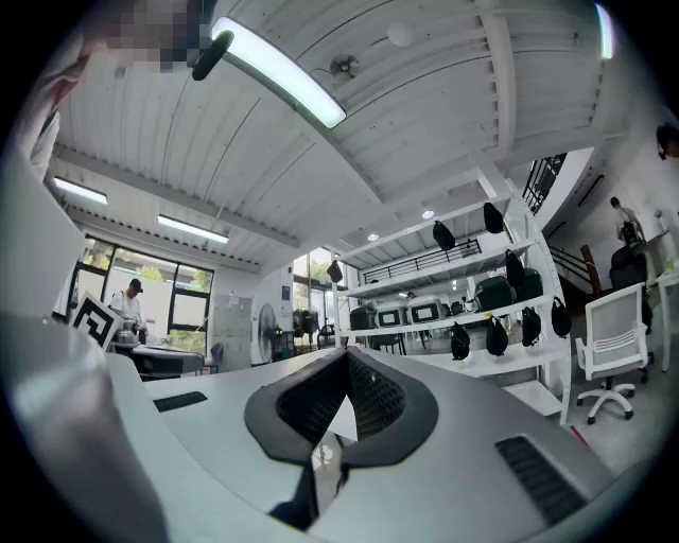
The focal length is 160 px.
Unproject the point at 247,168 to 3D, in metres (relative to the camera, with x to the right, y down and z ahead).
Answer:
(-1.222, -1.260, 1.602)

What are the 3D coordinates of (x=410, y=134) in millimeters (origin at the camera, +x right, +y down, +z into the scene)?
(708, -1511, 1396)

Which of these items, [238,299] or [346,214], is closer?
[346,214]

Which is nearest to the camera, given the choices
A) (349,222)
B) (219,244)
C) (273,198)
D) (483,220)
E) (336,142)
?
(483,220)

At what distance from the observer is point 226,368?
2599 mm

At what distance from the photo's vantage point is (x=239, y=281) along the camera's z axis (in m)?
3.825

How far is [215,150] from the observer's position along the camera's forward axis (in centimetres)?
126.6

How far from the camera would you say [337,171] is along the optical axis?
1.847 metres

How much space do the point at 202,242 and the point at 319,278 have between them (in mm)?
4168

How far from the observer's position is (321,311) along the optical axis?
5.997 m

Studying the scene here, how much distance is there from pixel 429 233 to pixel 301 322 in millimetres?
4495

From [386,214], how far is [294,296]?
4.026 meters

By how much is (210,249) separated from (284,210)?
2.561 m

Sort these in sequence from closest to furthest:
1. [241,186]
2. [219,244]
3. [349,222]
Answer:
[241,186] < [349,222] < [219,244]

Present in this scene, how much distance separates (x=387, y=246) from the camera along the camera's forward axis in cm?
169.4

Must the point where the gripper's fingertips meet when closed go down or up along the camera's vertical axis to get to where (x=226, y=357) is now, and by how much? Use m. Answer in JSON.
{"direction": "down", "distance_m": 1.840}

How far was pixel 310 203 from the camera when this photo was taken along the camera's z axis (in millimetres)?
2344

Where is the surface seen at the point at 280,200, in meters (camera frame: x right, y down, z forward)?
(-0.998, -1.044, 2.220)

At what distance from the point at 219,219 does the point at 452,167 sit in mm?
3463

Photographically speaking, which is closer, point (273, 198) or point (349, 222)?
point (273, 198)

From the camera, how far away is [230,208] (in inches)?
85.45

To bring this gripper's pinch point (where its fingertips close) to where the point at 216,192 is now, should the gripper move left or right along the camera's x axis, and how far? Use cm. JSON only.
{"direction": "left", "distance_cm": 187.1}

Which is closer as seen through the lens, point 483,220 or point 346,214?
point 483,220

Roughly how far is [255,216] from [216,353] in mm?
2762

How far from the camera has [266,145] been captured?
1392 millimetres

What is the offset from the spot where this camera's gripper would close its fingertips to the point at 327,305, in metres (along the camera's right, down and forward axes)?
(-0.758, 1.410, 6.197)

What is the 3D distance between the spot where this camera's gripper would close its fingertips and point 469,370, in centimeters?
133.4
